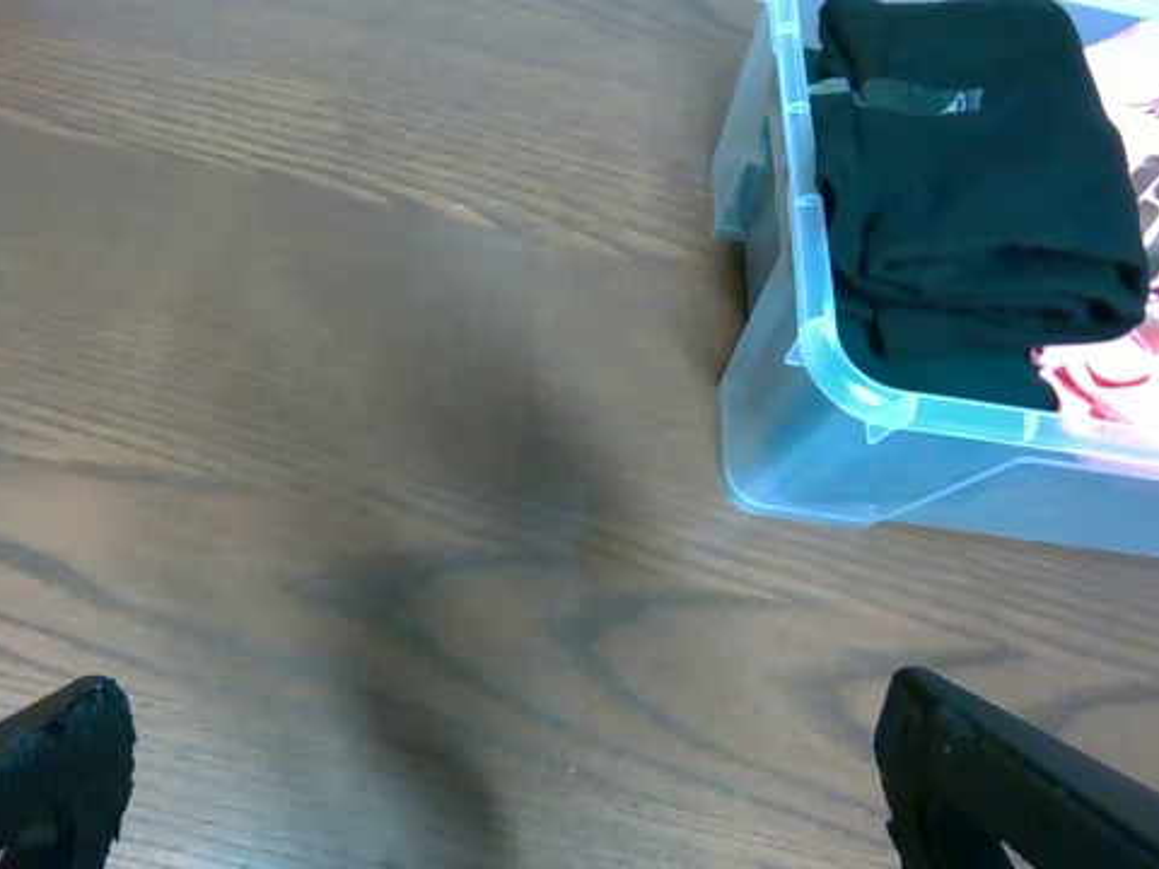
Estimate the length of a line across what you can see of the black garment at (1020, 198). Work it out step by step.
True size ≈ 11.1 cm
Endpoints: (830, 213), (1133, 190)
Apparent size = sqrt((1133 - 830)^2 + (213 - 190)^2) = 304 px
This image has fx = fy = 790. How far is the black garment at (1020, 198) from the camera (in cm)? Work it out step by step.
Distance = focal length * true size / apparent size = 790 * 11.1 / 304 = 28.8 cm
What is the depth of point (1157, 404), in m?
0.295
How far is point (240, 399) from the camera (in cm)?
37.7
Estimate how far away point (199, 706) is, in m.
0.316
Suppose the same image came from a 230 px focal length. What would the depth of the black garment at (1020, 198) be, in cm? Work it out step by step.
Distance = focal length * true size / apparent size = 230 * 11.1 / 304 = 8.4 cm
